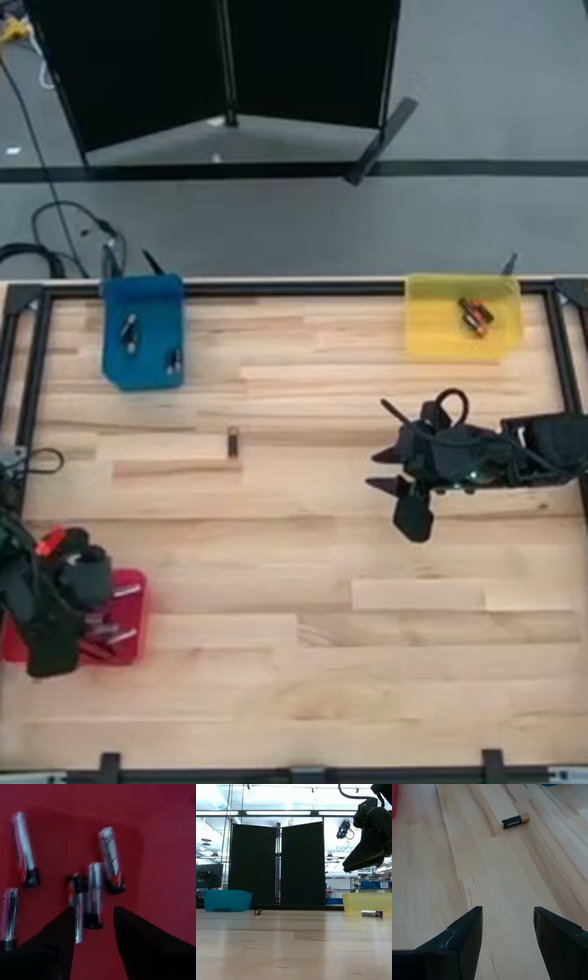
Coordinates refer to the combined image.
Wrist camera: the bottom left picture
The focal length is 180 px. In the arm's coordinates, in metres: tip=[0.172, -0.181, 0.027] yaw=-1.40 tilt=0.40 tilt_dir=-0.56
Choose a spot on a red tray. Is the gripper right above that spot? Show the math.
Red tray: at (175, 882)
Spot straight below the gripper: (82, 907)
Gap right in the image ≈ 0.085 m
Gap up in the image ≈ 0.018 m
Image right, in the arm's axes = (cos(yaw), sin(yaw)) = (cos(-1.40), sin(-1.40)) = (0.170, -0.985)
Image up, in the arm's axes = (-sin(yaw), cos(yaw)) = (0.985, 0.170)
Move = gap right × image right + gap up × image up = 0.085 × (0.170, -0.985) + 0.018 × (0.985, 0.170) = (0.032, -0.081) m
New position = tip + move = (0.172, -0.181) + (0.032, -0.081) = (0.204, -0.262) m
Distance to move = √(0.032² + (-0.081)²) = 0.087 m
Lined up (within 0.02 m)? 0.087 ≥ 0.02, so no
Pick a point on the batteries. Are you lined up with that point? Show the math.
Batteries: at (90, 893)
Spot straight below the gripper: (82, 907)
Gap right in the image ≈ 0.006 m
Gap up in the image ≈ 0.010 m
Image right, in the arm's axes = (cos(yaw), sin(yaw)) = (cos(-1.40), sin(-1.40)) = (0.170, -0.985)
Image up, in the arm's axes = (-sin(yaw), cos(yaw)) = (0.985, 0.170)
Move = gap right × image right + gap up × image up = 0.006 × (0.170, -0.985) + 0.010 × (0.985, 0.170) = (0.011, -0.004) m
New position = tip + move = (0.172, -0.181) + (0.011, -0.004) = (0.183, -0.185) m
Distance to move = √(0.011² + (-0.004)²) = 0.012 m
Lined up (within 0.02 m)? 0.012 < 0.02, so yes
